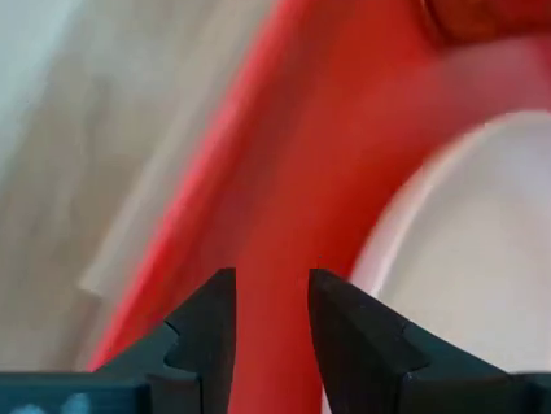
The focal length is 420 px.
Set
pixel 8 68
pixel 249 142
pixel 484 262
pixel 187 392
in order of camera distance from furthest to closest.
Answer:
pixel 484 262
pixel 249 142
pixel 8 68
pixel 187 392

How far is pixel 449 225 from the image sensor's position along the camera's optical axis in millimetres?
222

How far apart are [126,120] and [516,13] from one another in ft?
0.573

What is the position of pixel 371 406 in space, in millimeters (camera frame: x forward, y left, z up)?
(70, -16, -33)

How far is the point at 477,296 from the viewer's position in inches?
9.73

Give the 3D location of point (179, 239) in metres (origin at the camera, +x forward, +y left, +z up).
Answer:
(0.142, 0.033, -0.011)

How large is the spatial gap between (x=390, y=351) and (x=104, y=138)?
0.356 ft

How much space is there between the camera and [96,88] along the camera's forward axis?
13.0 centimetres

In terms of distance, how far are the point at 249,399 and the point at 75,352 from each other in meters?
0.072

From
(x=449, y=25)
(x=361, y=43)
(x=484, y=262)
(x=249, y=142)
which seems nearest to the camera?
(x=249, y=142)

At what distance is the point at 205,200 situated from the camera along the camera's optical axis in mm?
150

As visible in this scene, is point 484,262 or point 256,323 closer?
point 256,323

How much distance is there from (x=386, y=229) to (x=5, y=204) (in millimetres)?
132

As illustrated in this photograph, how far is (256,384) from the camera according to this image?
16.8 centimetres

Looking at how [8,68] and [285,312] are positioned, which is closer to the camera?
[8,68]

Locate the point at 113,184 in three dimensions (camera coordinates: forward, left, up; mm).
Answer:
(134, 54, 7)

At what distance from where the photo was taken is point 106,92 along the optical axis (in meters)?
0.132

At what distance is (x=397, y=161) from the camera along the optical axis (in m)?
0.210

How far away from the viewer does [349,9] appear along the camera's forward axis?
0.615ft

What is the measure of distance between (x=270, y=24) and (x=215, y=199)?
73mm

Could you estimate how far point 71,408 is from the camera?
0.033m

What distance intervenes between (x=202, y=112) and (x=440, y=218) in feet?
0.429

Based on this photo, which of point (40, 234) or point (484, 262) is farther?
point (484, 262)
